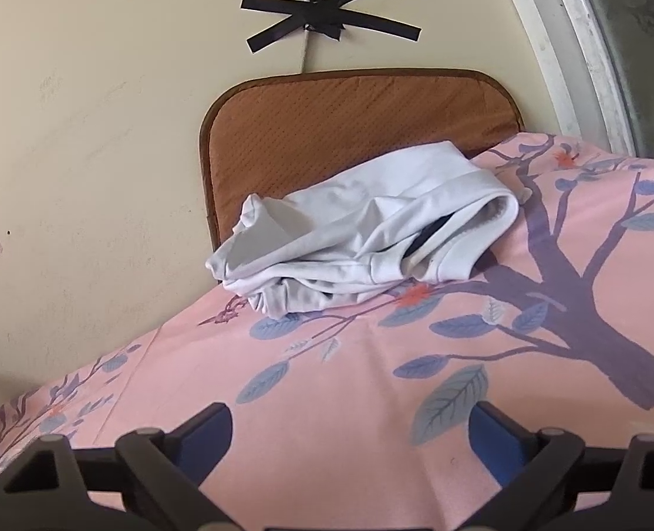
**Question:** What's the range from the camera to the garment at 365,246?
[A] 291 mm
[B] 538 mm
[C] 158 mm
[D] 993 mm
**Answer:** [A] 291 mm

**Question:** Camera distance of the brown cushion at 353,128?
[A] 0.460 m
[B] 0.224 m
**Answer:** [A] 0.460 m

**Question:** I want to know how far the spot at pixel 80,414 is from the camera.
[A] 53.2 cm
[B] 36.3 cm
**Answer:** [B] 36.3 cm

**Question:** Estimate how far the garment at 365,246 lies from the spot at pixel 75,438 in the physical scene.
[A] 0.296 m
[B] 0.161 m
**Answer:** [A] 0.296 m

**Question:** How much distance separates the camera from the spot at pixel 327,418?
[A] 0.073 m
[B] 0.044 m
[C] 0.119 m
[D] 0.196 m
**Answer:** [D] 0.196 m

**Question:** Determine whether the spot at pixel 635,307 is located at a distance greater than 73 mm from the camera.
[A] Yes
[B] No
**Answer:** [A] Yes

